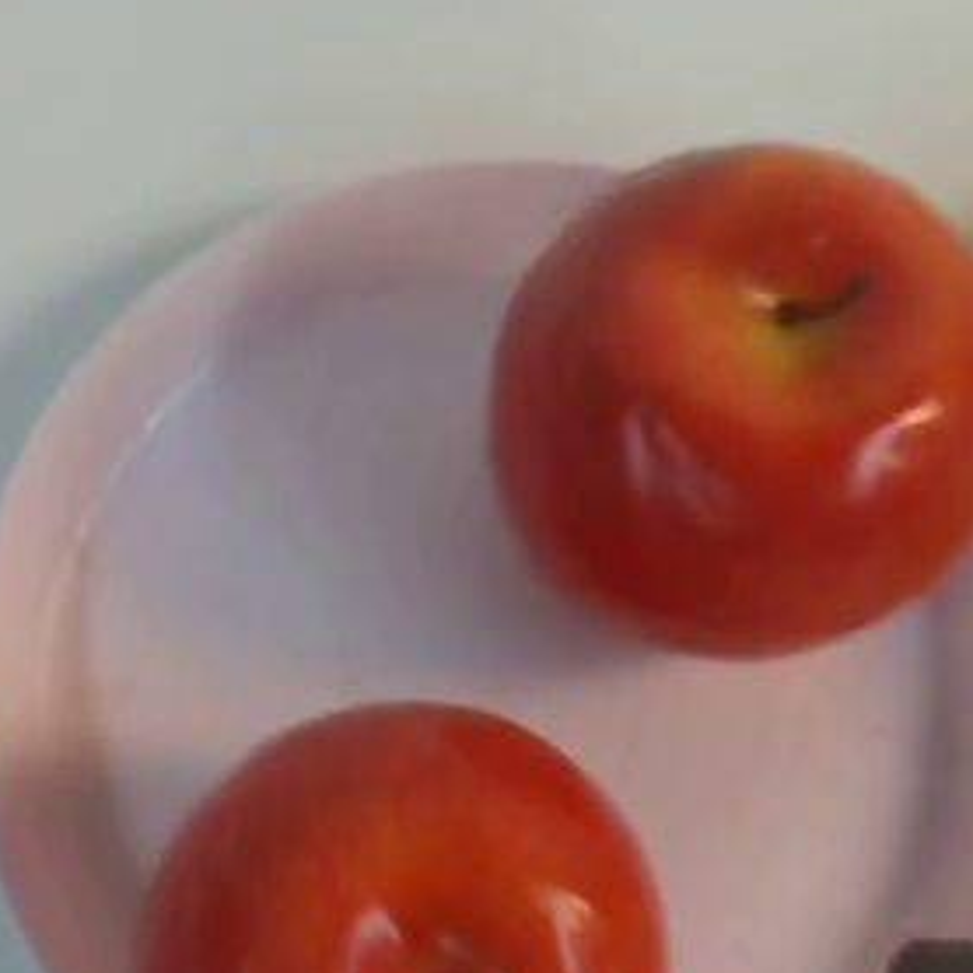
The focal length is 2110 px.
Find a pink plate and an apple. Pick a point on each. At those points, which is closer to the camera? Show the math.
Pink plate: at (260, 439), depth ~ 38.2 cm
Apple: at (750, 365), depth ~ 30.5 cm
Comparison: 30.5 < 38.2
Closer: apple
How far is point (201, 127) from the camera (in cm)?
39.9
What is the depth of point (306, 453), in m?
0.381
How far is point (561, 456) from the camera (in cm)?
32.1
